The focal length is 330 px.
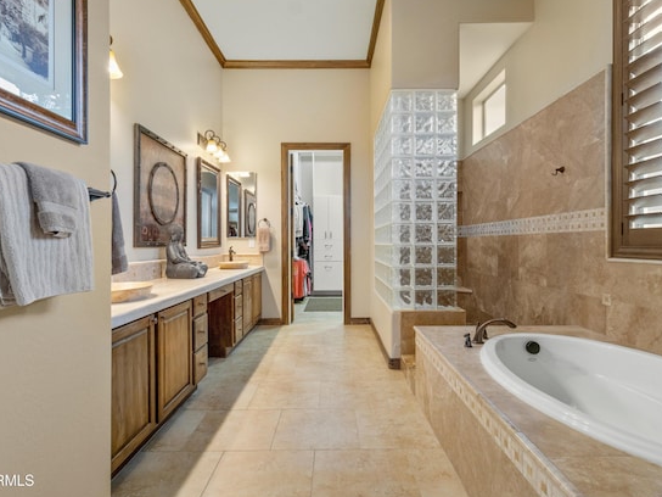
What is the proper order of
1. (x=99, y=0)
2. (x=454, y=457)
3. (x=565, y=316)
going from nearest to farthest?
(x=99, y=0) → (x=454, y=457) → (x=565, y=316)

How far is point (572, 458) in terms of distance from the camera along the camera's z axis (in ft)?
2.83

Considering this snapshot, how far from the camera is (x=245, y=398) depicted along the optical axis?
7.27 ft

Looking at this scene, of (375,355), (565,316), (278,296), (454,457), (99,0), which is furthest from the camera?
(278,296)

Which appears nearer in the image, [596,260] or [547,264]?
[596,260]

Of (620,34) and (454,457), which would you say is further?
(620,34)

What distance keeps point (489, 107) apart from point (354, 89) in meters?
1.60

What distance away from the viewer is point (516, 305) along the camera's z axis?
275 centimetres

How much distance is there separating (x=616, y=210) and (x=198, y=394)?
2.87 m

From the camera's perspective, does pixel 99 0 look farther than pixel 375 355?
No

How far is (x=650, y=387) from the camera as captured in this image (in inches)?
57.9

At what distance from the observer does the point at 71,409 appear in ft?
3.25

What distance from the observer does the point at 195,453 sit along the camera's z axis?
1.66 metres

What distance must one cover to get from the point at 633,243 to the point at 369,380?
185 centimetres

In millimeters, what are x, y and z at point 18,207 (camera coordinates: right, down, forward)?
(-742, -97, 786)

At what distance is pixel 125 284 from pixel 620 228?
2.85 meters

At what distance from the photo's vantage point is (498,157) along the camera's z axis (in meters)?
3.12

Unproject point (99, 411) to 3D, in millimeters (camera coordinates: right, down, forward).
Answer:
(-778, 545, 1115)

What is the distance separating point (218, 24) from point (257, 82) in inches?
30.9

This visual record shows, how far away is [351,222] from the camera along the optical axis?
402cm

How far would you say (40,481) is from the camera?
2.91 ft

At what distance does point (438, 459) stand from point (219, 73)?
4.41 m

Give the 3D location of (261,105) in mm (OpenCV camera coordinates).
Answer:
(-877, -1799, 4088)
